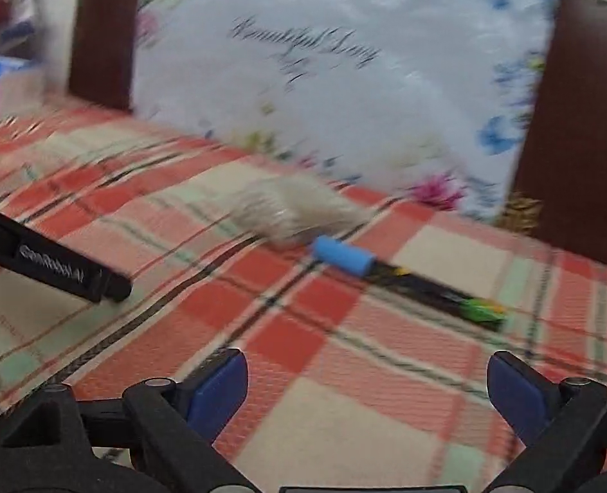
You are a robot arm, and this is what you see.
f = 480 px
Input: depth from camera for the bag at (x=300, y=209)
Answer in a sentence.
Output: From the viewpoint of this photo, the bag at (x=300, y=209) is 32.4 cm away.
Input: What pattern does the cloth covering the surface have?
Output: A plaid check pattern
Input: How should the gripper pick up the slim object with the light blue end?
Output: Close the jaws gently across its narrow width near the middle so that it stays balanced.
Input: I'd like to know which is nearer the camera: the marker at (x=403, y=279) or point (x=126, y=62). Answer in a sentence.
Output: Measured from the camera, the closer of the marker at (x=403, y=279) and point (x=126, y=62) is the marker at (x=403, y=279).
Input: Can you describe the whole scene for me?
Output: A crumpled, pale plastic-looking bag and a dark stick-like object with a light blue end lie on a checked cloth. Behind them is a white panel decorated with flowers and script writing. The gripper's jaws with blue pads are at the bottom, and a black bar with white lettering comes in from the left.
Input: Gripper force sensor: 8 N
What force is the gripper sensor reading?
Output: The gripper force sensor reads 8 N.
